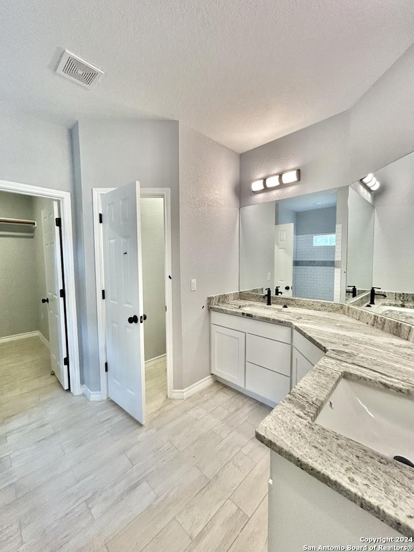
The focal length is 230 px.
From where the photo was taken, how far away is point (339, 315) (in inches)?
83.7

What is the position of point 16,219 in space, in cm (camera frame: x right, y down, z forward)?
(-326, -97, 387)

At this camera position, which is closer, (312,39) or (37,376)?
(312,39)

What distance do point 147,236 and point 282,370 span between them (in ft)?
7.41

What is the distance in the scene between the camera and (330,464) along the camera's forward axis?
0.56 metres

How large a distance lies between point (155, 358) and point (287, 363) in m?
1.90

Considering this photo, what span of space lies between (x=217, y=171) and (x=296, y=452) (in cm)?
259

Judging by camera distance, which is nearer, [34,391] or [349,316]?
[349,316]

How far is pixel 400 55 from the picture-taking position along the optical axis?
148 cm

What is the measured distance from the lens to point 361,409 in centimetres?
98

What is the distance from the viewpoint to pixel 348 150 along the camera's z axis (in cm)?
206

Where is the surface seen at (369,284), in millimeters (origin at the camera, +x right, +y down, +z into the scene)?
(1394, 72, 1939)

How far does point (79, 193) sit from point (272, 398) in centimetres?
270

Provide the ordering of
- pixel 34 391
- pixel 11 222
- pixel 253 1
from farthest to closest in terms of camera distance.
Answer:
pixel 11 222, pixel 34 391, pixel 253 1

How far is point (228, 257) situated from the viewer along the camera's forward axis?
109 inches

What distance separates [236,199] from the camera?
2.86 m

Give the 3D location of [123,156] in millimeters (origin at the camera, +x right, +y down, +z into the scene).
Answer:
(-816, -1175, 2223)

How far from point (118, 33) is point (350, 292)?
2540 millimetres

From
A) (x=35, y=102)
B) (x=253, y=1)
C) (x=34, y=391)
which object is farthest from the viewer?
(x=34, y=391)

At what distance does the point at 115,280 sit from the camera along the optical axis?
2158mm

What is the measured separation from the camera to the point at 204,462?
63.6 inches

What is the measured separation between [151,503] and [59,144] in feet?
9.79

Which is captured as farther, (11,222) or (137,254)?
(11,222)
